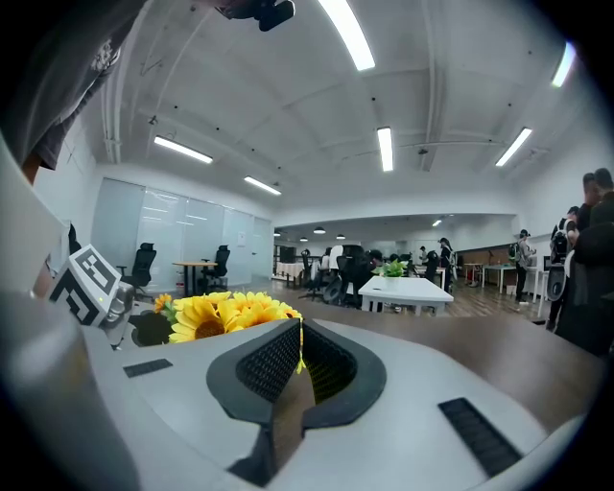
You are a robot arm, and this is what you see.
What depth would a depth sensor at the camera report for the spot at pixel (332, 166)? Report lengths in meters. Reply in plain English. The range from the camera to the spot at pixel (332, 166) is 3.92 m.
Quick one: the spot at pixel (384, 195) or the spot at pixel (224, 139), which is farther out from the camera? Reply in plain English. Between the spot at pixel (224, 139) and the spot at pixel (384, 195), the more distant from the lens is the spot at pixel (384, 195).
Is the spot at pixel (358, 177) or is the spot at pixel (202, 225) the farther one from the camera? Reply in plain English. Of the pair the spot at pixel (358, 177) and the spot at pixel (202, 225), the one farther out is the spot at pixel (358, 177).
